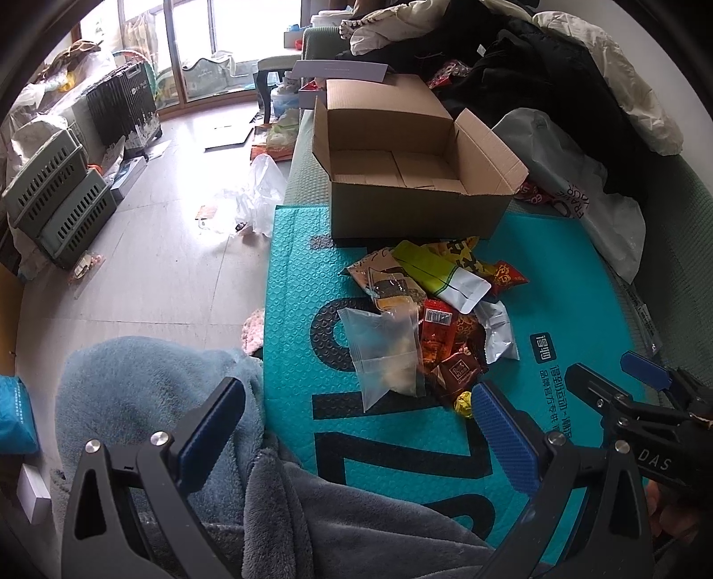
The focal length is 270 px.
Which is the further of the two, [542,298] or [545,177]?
[545,177]

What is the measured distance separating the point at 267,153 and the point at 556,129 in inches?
44.96

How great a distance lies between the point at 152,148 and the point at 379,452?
1.978 m

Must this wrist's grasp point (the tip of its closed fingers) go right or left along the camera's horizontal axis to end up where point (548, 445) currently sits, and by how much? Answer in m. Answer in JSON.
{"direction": "right", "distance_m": 0.058}

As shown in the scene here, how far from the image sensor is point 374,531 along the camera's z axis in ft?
0.528

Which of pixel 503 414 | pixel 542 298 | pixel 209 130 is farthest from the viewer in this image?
pixel 209 130

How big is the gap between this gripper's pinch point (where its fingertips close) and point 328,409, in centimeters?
13.2

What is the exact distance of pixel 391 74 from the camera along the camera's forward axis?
0.483 m

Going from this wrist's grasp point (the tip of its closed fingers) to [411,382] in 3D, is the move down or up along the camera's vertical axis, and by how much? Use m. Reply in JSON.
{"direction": "down", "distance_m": 0.039}

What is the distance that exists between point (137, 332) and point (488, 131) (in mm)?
1024

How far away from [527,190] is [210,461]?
577 mm

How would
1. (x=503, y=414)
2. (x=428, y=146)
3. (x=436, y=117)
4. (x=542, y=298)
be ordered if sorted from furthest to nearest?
(x=428, y=146) → (x=436, y=117) → (x=542, y=298) → (x=503, y=414)

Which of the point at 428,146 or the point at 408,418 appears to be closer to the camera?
the point at 408,418

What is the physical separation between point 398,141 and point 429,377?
0.415 meters

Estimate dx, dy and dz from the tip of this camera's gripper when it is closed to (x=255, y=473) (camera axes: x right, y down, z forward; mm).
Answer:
(-60, 69, 3)

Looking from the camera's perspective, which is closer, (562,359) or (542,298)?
(562,359)

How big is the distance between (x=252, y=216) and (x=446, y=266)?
0.552m

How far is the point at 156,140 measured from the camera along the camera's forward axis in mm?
1238

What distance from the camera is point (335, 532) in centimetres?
15.3

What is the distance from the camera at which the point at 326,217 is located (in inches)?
14.14

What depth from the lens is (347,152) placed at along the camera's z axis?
443mm

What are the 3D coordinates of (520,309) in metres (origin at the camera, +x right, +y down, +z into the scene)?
(0.210, 0.011, 0.305)

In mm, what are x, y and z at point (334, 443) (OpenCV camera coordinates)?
(-20, 131, 228)

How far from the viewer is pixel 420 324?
0.271 metres

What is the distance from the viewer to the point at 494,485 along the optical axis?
0.677 feet

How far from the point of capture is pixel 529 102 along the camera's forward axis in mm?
322

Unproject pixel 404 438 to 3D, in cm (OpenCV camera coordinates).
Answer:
(4.6, 12.9, 23.2)
